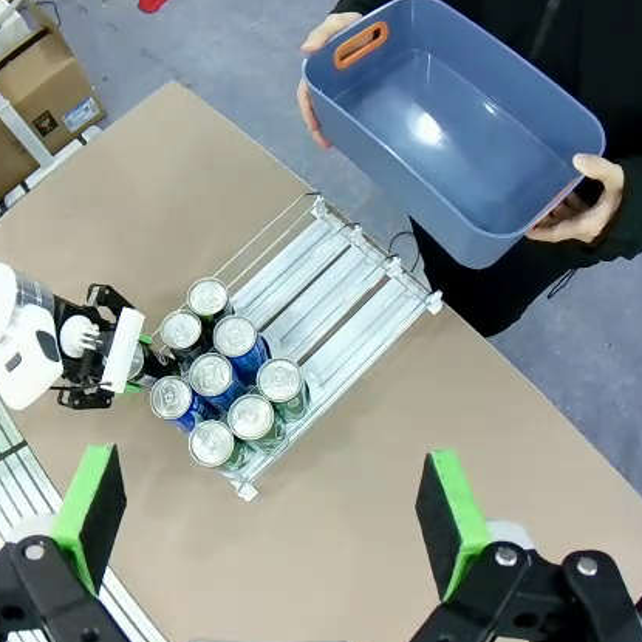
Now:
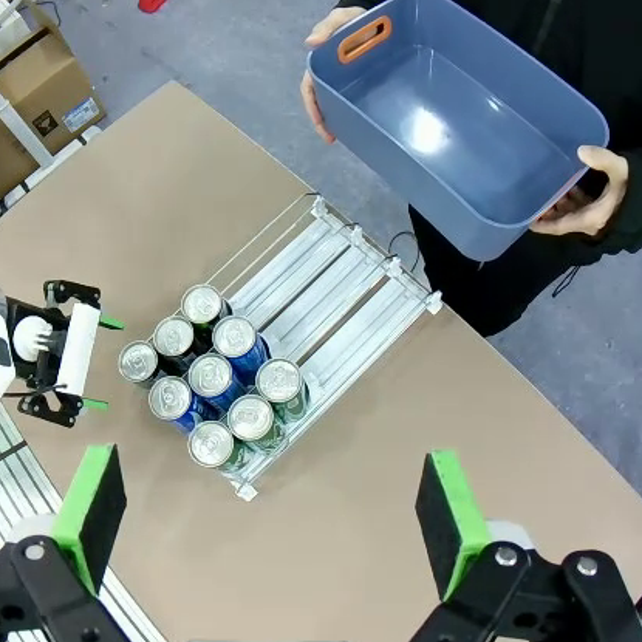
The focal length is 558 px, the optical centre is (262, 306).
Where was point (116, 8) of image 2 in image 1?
[116, 8]
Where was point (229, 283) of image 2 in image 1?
[231, 282]
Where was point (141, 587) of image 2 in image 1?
[141, 586]
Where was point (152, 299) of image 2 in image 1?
[152, 296]
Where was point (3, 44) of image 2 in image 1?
[3, 44]
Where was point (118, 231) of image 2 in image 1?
[118, 231]
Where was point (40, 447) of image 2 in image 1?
[40, 447]
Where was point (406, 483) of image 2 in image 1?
[406, 483]
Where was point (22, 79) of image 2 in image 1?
[22, 79]
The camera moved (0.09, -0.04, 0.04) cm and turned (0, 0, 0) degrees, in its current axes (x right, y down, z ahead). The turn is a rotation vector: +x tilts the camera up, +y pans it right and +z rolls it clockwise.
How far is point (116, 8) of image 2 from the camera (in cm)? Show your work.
In image 1: (116, 8)
Lens distortion: too large to triangulate
Depth by eye ≈ 246.5 cm
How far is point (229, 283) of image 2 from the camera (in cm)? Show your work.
In image 1: (231, 282)
Lens distortion: small
Without the rotation = (231, 282) rotated by (0, 0, 0) degrees = (231, 282)
Shift in x = 231 − 229 = 2 px, too small to triangulate
Depth by eye ≈ 82.6 cm
